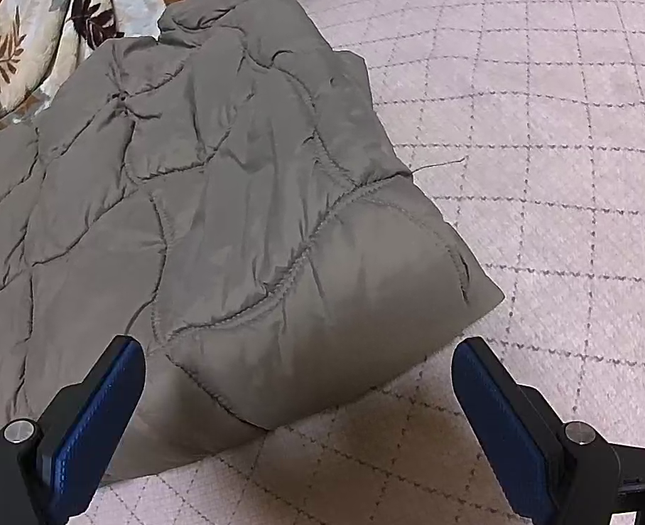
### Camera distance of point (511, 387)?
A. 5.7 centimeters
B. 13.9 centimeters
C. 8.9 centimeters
C

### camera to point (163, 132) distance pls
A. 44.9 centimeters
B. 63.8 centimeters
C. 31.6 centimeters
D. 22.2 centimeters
D

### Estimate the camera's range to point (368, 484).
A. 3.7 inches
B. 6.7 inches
B

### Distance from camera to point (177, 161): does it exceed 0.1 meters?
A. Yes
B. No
A

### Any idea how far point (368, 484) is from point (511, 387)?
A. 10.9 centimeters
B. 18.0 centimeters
A

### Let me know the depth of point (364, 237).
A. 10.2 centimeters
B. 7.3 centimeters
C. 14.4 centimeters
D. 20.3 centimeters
C

